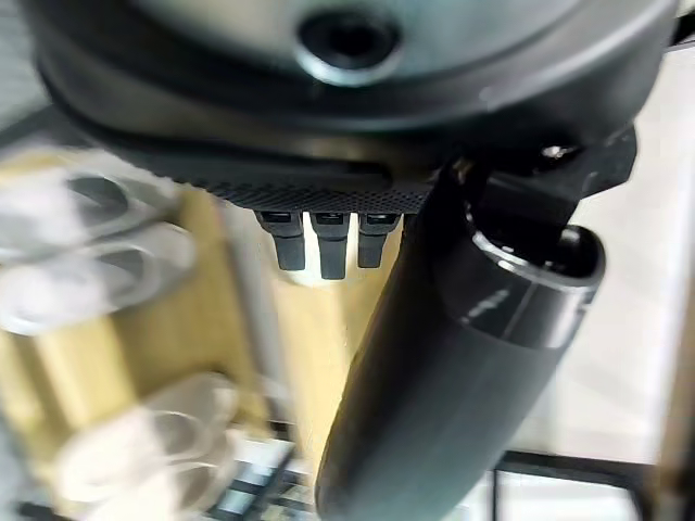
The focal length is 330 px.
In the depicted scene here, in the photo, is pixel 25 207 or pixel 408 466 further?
pixel 25 207

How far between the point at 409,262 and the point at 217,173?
0.04 meters

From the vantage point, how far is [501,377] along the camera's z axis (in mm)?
59

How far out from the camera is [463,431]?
0.216 feet

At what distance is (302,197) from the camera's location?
0.253ft

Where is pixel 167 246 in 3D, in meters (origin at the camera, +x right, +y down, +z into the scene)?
(-0.274, -0.037, 0.461)

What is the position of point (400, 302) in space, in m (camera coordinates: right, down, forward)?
(0.007, 0.006, 0.065)

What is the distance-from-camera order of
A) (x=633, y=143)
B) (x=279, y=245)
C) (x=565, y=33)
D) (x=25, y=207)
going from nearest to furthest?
(x=565, y=33) < (x=633, y=143) < (x=279, y=245) < (x=25, y=207)

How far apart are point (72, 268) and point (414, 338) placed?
48.1cm

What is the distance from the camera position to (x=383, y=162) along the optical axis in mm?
61

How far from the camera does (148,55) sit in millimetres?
46

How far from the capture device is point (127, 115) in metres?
0.05

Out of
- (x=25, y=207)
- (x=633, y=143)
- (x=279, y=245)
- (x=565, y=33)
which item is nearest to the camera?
(x=565, y=33)

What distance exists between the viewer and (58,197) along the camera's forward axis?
37.7 cm

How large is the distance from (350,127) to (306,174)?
0.01 metres

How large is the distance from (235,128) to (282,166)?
10 mm

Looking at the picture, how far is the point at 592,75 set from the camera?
4.6 centimetres

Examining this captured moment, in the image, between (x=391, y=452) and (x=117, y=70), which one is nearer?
(x=117, y=70)

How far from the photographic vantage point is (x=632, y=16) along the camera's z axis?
0.134ft

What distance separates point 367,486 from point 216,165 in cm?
7.8

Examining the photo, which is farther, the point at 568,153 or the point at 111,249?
the point at 111,249

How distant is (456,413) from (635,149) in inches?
2.42

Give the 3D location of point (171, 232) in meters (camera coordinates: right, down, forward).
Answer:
(-0.276, -0.058, 0.472)
